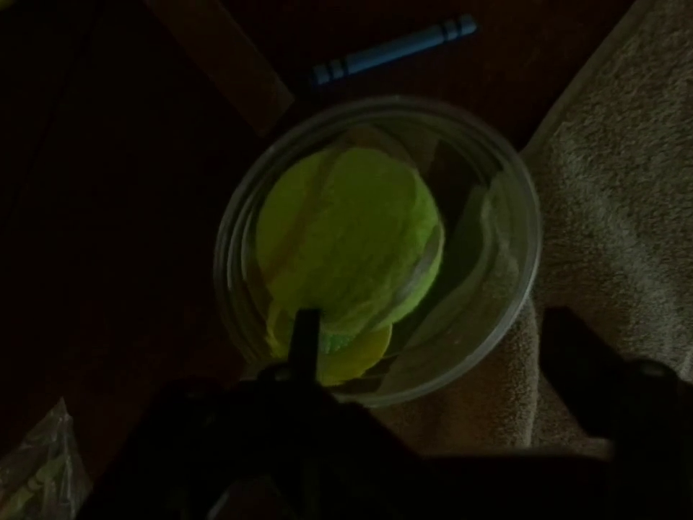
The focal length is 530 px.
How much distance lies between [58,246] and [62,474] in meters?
0.117

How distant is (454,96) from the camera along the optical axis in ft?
0.817

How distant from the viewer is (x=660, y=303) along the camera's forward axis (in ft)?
1.020

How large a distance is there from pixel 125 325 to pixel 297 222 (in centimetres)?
14.4

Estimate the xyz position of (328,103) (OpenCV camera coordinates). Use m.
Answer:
(-0.008, -0.070, 0.237)

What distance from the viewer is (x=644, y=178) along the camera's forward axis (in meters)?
0.281

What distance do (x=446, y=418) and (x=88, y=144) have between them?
0.787 feet

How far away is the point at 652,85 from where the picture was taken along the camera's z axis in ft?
0.857

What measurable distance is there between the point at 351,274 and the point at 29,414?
212 millimetres

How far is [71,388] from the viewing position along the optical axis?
0.268 m

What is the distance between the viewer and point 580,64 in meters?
0.255

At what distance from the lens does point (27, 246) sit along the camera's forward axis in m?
0.236

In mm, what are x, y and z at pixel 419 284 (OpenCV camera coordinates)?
(22, 7, 163)

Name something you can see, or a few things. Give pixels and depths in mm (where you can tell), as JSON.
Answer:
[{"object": "blue crayon", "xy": [392, 50], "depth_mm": 230}, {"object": "table", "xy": [53, 253], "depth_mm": 240}, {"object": "tennis ball", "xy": [349, 231], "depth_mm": 158}, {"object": "towel", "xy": [673, 181], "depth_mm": 285}, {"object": "clear cup", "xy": [529, 238]}, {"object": "clear plastic bag", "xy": [42, 477]}]

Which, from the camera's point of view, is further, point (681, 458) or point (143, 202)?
point (143, 202)

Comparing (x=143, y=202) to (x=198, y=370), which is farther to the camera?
(x=198, y=370)

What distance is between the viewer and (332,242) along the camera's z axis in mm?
159

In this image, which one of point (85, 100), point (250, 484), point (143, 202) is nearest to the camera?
point (85, 100)
